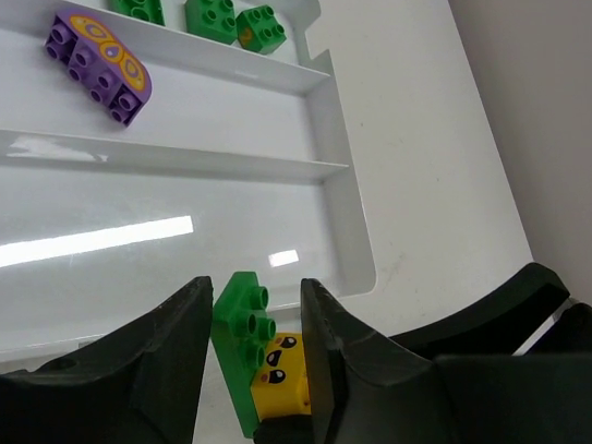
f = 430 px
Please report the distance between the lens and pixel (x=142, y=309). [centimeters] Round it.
24 cm.
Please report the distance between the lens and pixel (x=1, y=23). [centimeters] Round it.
23 cm.
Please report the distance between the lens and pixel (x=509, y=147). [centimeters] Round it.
64 cm.
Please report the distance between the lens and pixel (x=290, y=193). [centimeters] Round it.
34 cm.
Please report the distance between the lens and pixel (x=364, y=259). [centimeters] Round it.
33 cm.
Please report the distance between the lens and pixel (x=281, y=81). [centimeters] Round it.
35 cm.
